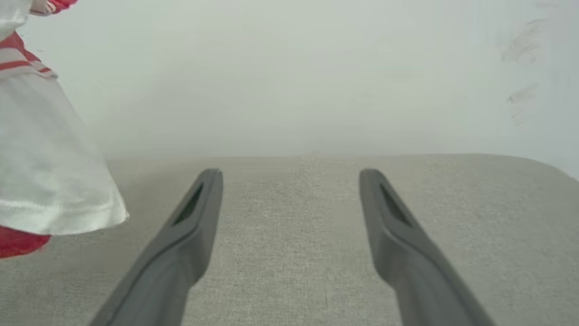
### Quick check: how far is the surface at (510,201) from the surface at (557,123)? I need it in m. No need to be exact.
Approximately 0.35m.

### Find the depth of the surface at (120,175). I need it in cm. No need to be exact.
Approximately 45cm.

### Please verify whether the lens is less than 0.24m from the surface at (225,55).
No.

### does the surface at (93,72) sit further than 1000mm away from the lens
No.

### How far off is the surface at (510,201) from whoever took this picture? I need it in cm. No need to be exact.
Approximately 37cm.

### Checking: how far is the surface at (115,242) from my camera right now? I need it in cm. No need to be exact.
Approximately 33cm.

